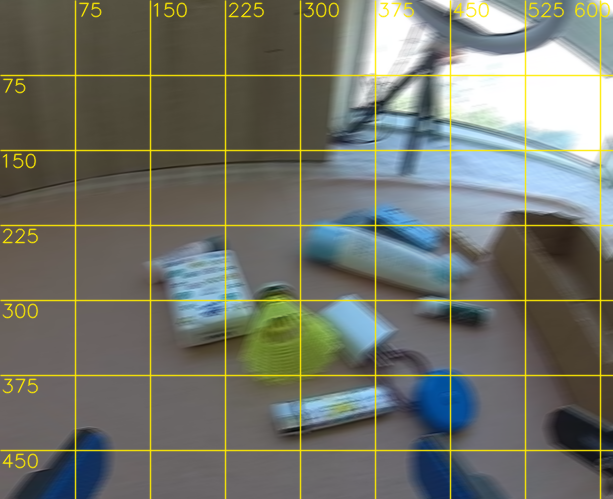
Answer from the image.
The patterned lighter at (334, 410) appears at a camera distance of twenty-three centimetres.
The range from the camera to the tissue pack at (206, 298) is twenty-six centimetres.
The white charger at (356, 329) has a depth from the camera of twenty-seven centimetres.
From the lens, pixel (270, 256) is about thirty-five centimetres away.
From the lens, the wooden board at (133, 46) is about thirty-six centimetres away.
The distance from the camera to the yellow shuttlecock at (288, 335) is twenty-three centimetres.
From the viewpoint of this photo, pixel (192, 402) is twenty-three centimetres away.
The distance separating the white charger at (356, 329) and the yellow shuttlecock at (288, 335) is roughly six centimetres.
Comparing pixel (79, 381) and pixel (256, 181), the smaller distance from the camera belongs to pixel (79, 381).
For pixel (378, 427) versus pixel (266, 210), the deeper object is pixel (266, 210).
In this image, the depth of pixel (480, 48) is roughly forty-three centimetres.
